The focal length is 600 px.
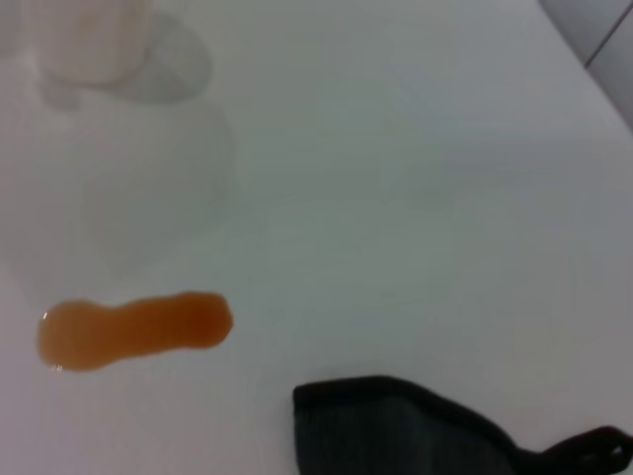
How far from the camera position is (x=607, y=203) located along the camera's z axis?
352mm

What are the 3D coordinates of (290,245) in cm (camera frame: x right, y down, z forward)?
(-1.5, 0.3, 27.9)

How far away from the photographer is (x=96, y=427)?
21.4cm

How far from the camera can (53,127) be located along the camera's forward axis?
0.281 meters

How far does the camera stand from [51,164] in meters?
0.269

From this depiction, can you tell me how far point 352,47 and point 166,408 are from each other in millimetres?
248

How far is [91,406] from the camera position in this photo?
0.713ft

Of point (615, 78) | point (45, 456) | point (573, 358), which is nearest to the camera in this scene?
point (45, 456)

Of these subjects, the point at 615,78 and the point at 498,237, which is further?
the point at 615,78

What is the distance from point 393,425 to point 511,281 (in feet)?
0.348

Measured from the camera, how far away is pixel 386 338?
26.4cm

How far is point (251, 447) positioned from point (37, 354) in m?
0.086

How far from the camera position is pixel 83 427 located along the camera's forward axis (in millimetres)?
213

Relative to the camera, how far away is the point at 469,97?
0.376 m

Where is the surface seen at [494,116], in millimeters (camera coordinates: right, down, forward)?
(106, -76, 372)

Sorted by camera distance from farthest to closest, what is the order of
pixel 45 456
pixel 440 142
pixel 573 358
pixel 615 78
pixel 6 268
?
pixel 615 78
pixel 440 142
pixel 573 358
pixel 6 268
pixel 45 456

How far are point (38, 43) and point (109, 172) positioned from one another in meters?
0.068

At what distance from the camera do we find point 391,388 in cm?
24.8

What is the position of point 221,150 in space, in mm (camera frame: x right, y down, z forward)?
(-51, -44, 300)

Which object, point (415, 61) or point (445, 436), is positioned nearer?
point (445, 436)

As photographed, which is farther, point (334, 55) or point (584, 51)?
point (584, 51)

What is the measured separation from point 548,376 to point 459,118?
0.163 metres

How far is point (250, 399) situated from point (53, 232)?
4.24 inches
